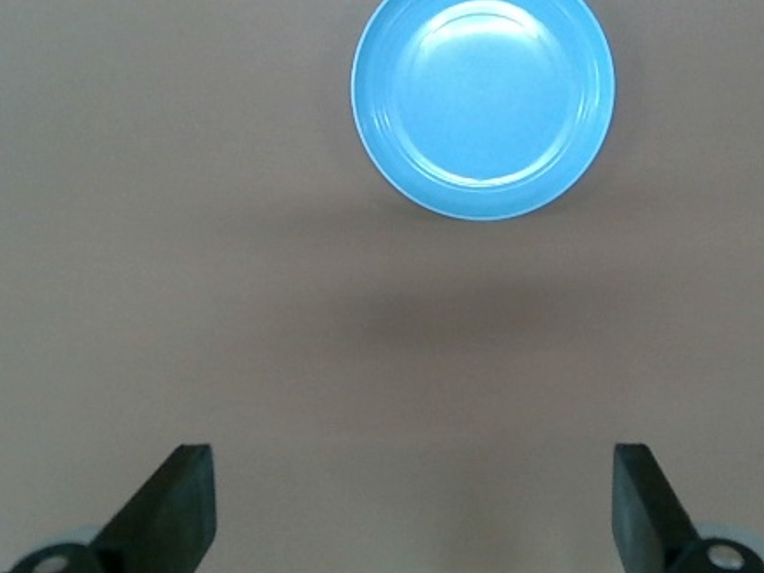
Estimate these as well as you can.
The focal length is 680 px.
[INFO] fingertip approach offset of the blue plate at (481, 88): 14.7 inches
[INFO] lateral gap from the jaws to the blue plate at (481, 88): 1.1 inches right
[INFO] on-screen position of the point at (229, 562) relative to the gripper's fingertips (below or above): below
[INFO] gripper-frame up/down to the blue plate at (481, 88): 4.7 inches up
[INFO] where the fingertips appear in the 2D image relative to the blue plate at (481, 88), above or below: below
